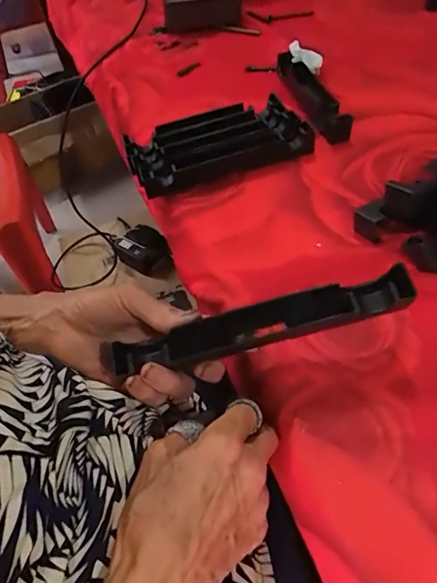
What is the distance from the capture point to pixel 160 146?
1.632 ft

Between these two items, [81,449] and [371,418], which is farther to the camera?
[371,418]

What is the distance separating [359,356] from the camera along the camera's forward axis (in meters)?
0.34

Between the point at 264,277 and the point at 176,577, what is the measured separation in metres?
0.24

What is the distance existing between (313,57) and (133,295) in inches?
17.65

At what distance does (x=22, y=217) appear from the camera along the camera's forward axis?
77.3cm

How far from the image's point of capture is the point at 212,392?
42.6 centimetres

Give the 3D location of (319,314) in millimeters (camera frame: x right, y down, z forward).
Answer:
(63, 14, 289)

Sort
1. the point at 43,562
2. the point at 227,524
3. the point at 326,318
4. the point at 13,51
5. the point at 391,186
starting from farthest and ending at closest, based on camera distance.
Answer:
the point at 13,51 > the point at 391,186 > the point at 326,318 > the point at 227,524 > the point at 43,562

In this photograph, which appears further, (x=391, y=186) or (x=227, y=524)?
(x=391, y=186)

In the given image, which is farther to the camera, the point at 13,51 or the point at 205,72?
the point at 13,51

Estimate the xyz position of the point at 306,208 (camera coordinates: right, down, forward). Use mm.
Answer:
(88, -84, 454)

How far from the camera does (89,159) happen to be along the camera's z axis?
1.23 m

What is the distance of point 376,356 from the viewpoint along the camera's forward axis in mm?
339

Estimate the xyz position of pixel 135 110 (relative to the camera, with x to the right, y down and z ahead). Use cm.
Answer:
(-11.7, -25.6, 61.3)

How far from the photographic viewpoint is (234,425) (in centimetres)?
27.6

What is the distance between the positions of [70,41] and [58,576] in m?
0.98

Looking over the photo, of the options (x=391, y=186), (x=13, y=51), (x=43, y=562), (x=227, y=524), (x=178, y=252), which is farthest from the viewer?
(x=13, y=51)

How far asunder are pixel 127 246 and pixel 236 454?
620 mm

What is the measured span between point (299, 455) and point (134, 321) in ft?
0.47

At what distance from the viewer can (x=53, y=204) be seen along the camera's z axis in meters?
1.28

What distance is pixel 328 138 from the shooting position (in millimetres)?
524

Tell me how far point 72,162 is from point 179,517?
1.22 m
